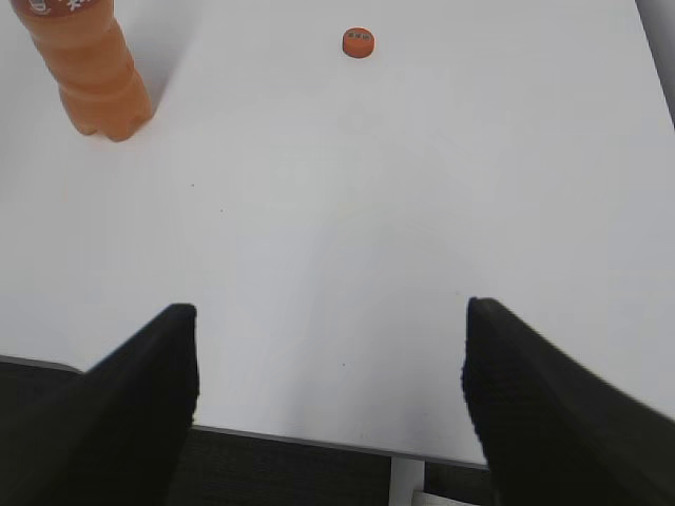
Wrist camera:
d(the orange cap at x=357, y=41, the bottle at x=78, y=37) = 237 mm
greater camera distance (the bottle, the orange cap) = the orange cap
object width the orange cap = 28 mm
